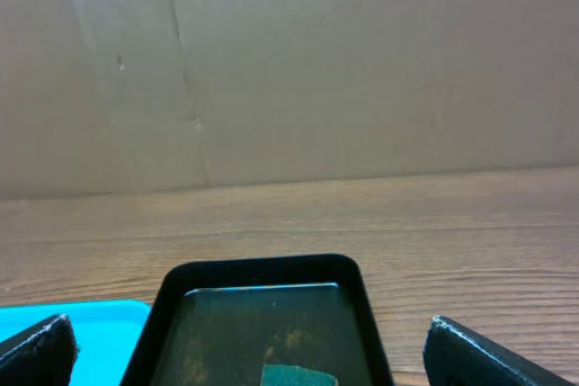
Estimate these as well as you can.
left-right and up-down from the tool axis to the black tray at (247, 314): 0.1in left / 6.9in down
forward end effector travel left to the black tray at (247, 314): 8.0in
